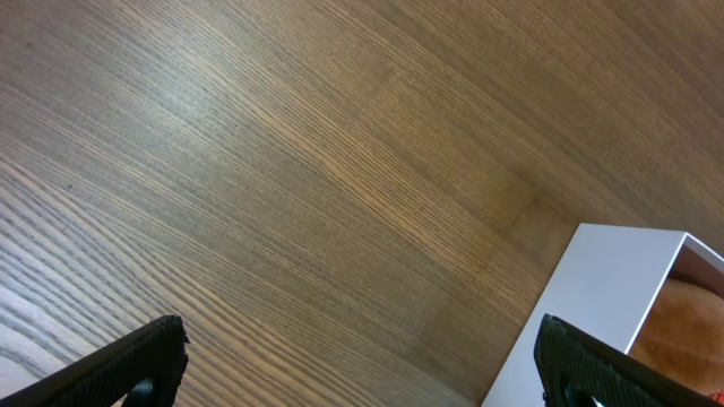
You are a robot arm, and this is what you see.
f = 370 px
finger alignment to the brown plush:
Right 22.9 centimetres and down 13.0 centimetres.
the brown plush z-depth:
26.1 centimetres.
